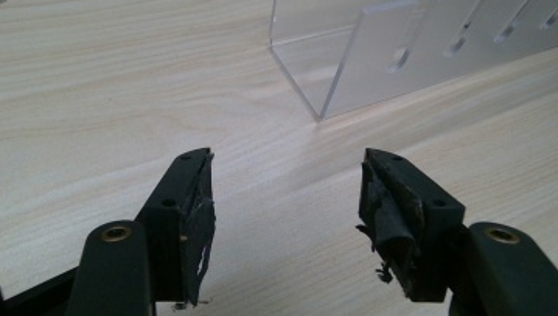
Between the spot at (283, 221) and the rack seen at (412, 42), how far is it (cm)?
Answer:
roughly 10.4 cm
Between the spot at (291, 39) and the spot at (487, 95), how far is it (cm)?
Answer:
roughly 12.9 cm
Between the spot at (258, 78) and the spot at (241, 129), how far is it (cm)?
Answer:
roughly 3.9 cm
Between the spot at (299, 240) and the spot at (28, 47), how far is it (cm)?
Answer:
roughly 18.9 cm
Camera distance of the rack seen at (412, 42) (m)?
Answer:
Roughly 0.164 m from the viewpoint.
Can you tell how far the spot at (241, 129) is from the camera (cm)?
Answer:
It's about 17.8 cm away.
